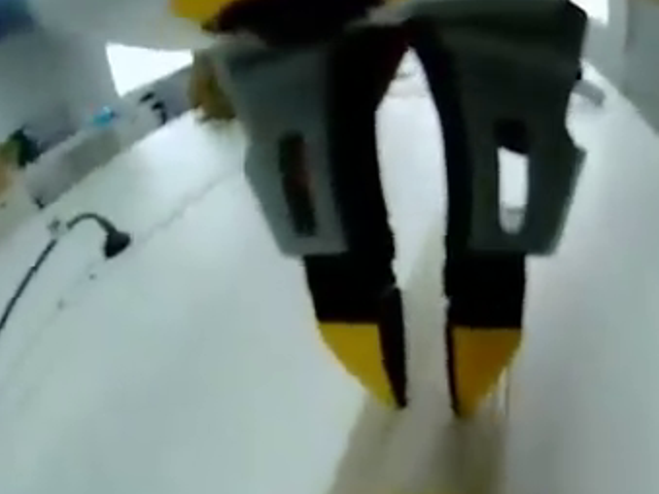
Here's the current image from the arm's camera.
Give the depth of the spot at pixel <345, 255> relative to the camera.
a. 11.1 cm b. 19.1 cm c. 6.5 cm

a

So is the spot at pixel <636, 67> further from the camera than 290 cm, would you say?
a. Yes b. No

b

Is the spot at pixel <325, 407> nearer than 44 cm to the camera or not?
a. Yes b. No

a

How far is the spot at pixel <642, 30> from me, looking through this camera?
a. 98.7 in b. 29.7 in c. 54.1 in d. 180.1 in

c

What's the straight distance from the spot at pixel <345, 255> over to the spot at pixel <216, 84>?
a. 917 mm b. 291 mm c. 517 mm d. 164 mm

a

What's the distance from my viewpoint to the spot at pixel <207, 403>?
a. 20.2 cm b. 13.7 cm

a

